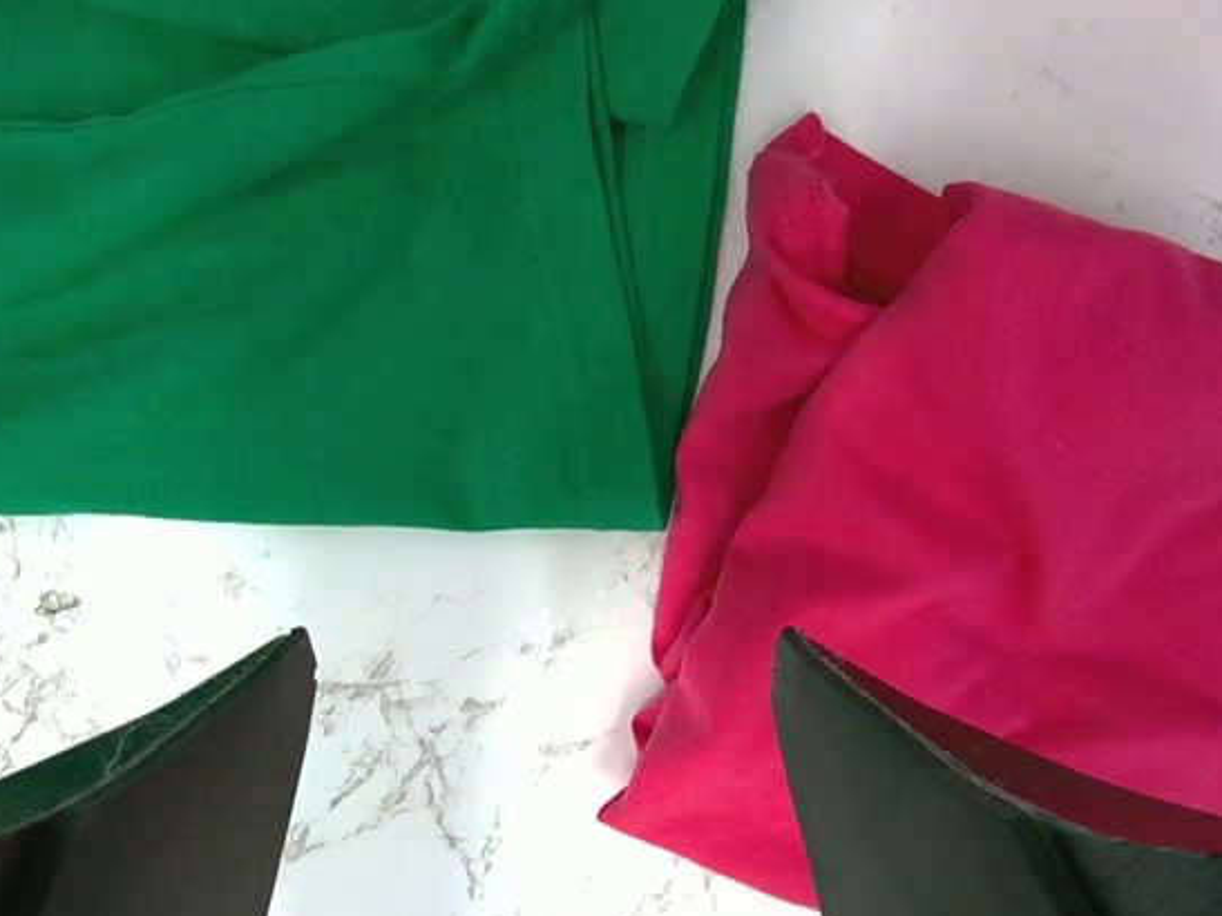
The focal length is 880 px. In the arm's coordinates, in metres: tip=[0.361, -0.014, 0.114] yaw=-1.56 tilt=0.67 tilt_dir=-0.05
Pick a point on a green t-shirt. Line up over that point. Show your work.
Green t-shirt: at (336, 262)
Spot straight below the gripper: (525, 543)
Gap right in the image ≈ -0.047 m
Gap up in the image ≈ 0.075 m
Image right, in the arm's axes = (cos(yaw), sin(yaw)) = (cos(-1.56), sin(-1.56)) = (0.011, -1.000)
Image up, in the arm's axes = (-sin(yaw), cos(yaw)) = (1.000, 0.011)
Move = gap right · image right + gap up · image up = -0.047 · (0.011, -1.000) + 0.075 · (1.000, 0.011) = (0.074, 0.048) m
Goal = tip + move = (0.361, -0.014) + (0.074, 0.048) = (0.435, 0.034) m
Length of the move = √(0.074² + 0.048²) = 0.088 m
Lined up before the move (within 0.02 m)? 0.088 ≥ 0.02, so no
